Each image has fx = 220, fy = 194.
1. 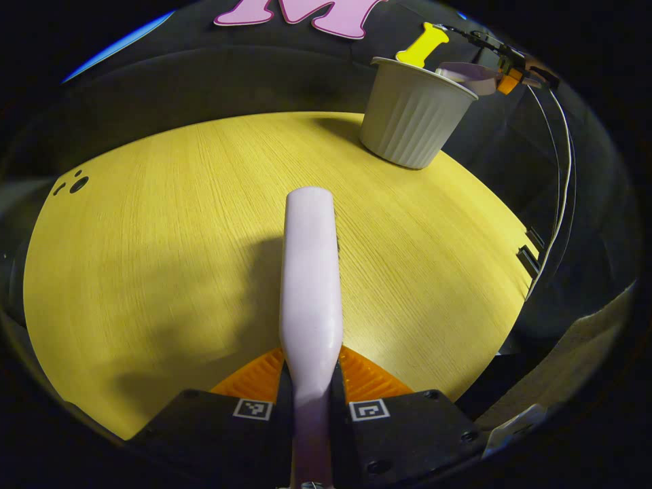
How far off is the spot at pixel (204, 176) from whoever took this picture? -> 257 mm.
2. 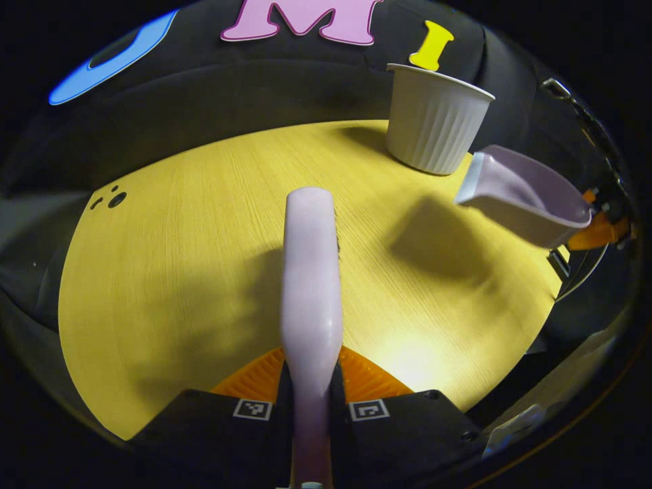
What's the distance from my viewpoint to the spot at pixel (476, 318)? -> 211 mm.
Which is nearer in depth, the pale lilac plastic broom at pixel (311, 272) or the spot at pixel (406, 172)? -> The pale lilac plastic broom at pixel (311, 272).
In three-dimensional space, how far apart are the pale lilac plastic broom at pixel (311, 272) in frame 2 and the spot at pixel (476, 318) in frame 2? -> 237 mm.
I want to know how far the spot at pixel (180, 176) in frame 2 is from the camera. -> 334 mm.
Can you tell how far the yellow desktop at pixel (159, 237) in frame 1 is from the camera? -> 186 mm.
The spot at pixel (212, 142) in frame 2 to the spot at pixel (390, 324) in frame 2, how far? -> 552 mm.
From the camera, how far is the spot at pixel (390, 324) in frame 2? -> 204 mm.
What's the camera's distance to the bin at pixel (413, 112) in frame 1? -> 286 mm.
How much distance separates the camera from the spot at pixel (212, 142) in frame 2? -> 423 mm.
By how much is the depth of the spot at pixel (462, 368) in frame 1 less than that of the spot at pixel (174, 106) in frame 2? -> 105 mm.
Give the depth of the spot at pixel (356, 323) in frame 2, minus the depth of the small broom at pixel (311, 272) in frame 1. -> 82 mm.
